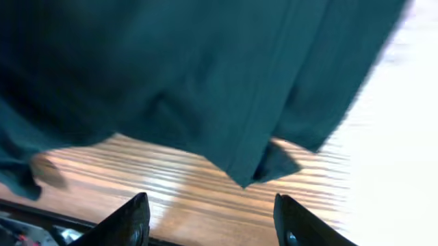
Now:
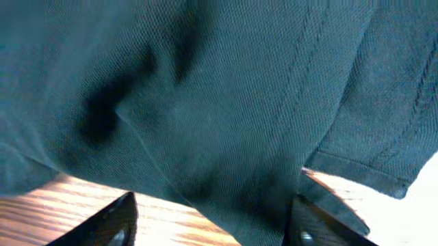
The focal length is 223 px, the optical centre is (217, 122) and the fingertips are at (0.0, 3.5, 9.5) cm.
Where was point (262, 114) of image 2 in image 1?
[242, 111]
